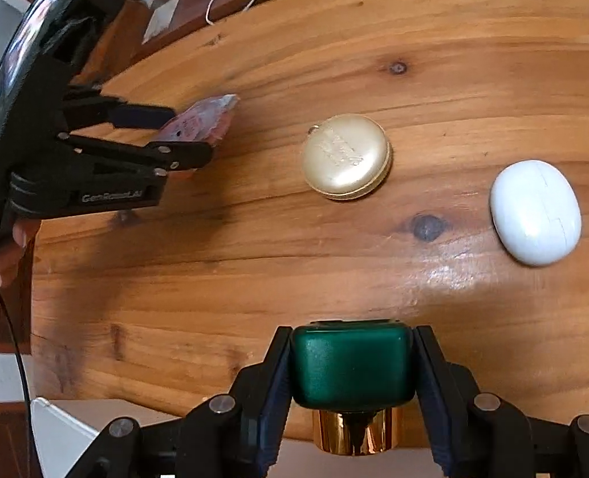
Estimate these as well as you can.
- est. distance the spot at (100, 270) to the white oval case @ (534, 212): 34.1 cm
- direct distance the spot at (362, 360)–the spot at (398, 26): 23.1 cm
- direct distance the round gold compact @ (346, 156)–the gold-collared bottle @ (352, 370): 12.8 cm
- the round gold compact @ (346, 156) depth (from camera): 18.9 cm
